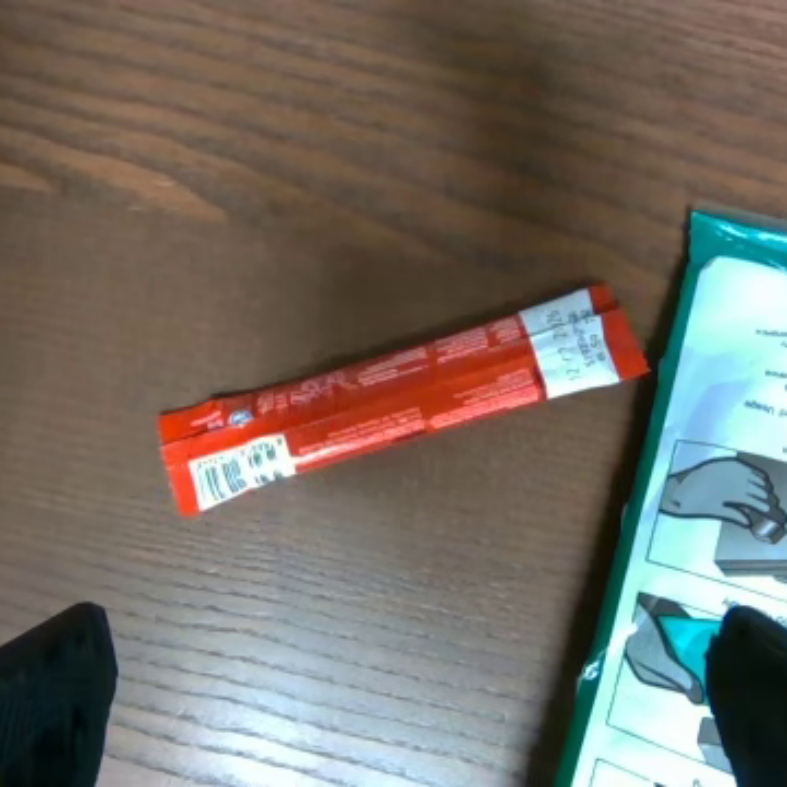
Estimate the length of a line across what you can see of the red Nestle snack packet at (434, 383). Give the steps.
Real span ≈ 15.7 cm
Edge pixels: (168, 466), (627, 324)
Span in pixels = sqrt((627 - 168)^2 + (466 - 324)^2) = 480 px
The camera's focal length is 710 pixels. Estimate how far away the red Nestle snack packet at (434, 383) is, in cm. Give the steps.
Distance = focal length * real span / span in pixels = 710 * 15.7 / 480 = 23.2 cm
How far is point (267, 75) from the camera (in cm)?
24.8
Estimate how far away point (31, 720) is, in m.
0.079
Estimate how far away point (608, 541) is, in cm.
23.4
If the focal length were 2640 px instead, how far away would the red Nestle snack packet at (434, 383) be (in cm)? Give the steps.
Distance = focal length * real span / span in pixels = 2640 * 15.7 / 480 = 86.3 cm
